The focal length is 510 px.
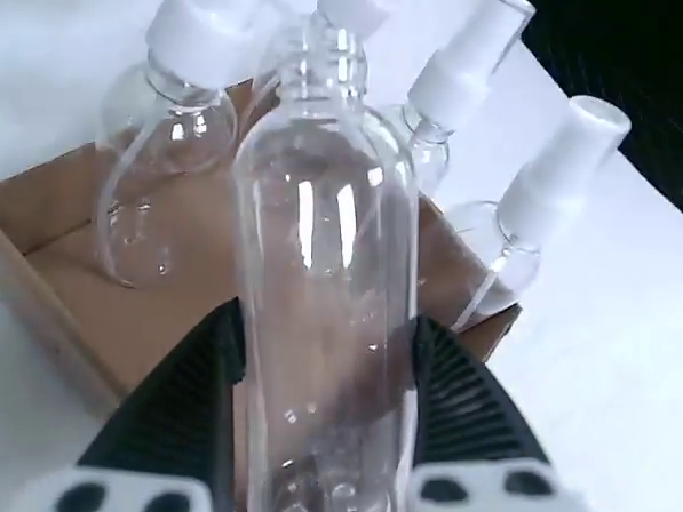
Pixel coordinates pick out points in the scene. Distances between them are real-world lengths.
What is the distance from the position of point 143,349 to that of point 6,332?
52 mm

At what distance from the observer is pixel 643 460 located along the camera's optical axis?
292 millimetres

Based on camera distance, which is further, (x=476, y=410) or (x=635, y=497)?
(x=635, y=497)

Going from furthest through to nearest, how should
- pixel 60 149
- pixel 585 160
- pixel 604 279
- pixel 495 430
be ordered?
pixel 604 279, pixel 60 149, pixel 585 160, pixel 495 430

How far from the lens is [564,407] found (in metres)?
0.289

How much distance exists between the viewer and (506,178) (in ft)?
1.247

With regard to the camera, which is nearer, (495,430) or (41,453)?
(495,430)

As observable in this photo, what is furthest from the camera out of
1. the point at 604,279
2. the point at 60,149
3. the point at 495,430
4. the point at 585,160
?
the point at 604,279

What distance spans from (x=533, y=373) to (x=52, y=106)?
0.962 feet

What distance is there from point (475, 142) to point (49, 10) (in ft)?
0.942

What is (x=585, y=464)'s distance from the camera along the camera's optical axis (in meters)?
0.275

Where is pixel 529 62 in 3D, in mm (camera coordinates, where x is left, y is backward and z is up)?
(-176, -482, 182)

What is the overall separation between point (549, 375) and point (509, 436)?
231 millimetres

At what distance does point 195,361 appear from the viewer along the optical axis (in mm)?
107

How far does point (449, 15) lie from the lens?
0.471 meters

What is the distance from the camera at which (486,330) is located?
0.850 ft

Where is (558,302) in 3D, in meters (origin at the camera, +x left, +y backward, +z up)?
(-0.140, -0.332, -0.030)

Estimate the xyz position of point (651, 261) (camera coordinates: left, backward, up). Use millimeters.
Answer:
(-240, -396, -4)

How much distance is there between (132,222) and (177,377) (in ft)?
0.548

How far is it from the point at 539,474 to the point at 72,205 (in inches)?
8.74

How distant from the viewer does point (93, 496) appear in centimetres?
7.4

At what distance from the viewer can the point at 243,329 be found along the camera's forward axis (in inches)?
5.00

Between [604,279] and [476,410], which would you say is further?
[604,279]
